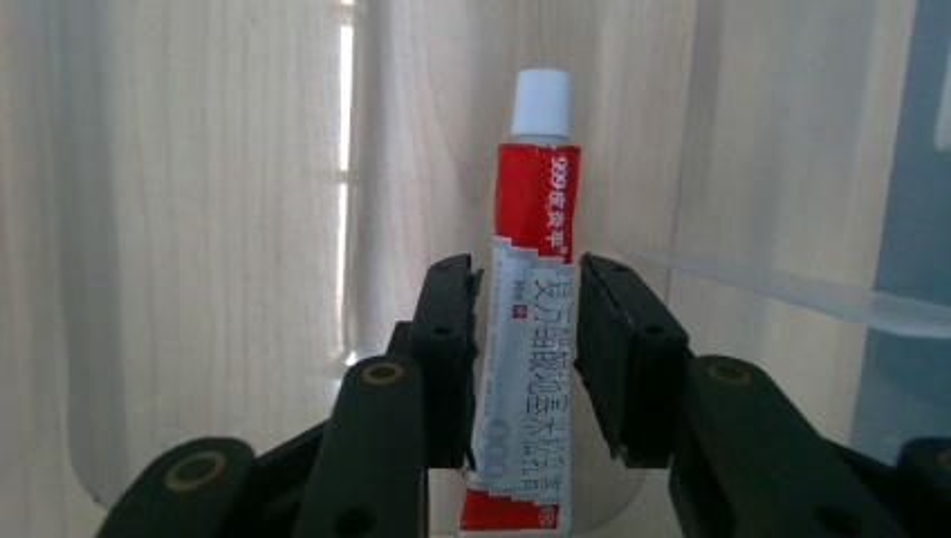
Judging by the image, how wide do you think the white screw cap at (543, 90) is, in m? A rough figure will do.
0.01 meters
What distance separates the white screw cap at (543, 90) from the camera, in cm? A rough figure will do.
9 centimeters
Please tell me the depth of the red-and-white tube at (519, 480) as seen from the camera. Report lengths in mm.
95 millimeters
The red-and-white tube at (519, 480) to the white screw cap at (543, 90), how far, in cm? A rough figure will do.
8 centimeters
